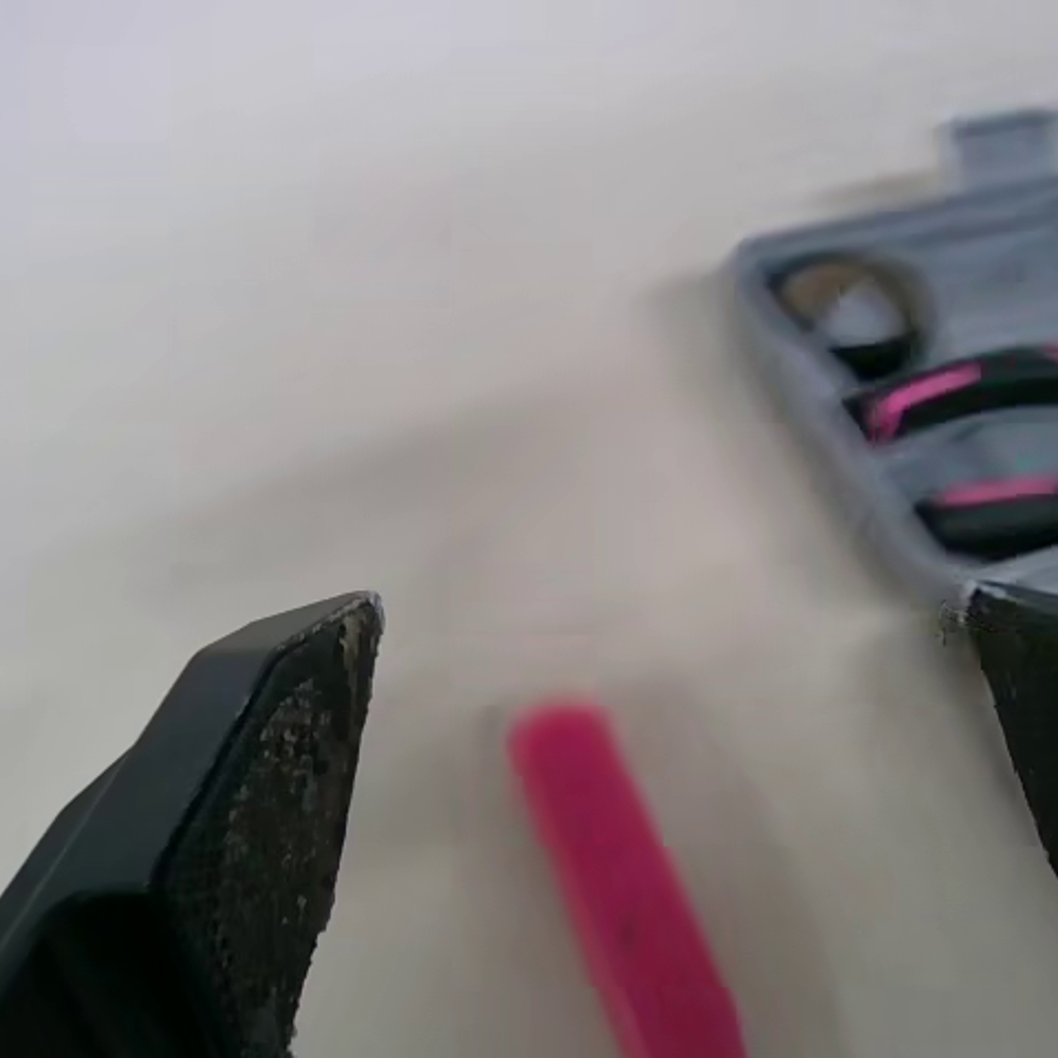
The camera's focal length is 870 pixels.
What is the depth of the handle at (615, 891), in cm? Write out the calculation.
Actual size ≈ 1.9 cm
Endpoints: (567, 914), (673, 866)
Size in pixels = sqrt((673 - 567)^2 + (914 - 866)^2) = 116 px
Distance = focal length * actual size / size in pixels = 870 * 1.9 / 116 = 14.2 cm
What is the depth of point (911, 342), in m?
0.20
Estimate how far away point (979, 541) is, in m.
0.17
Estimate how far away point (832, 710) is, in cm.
16.0
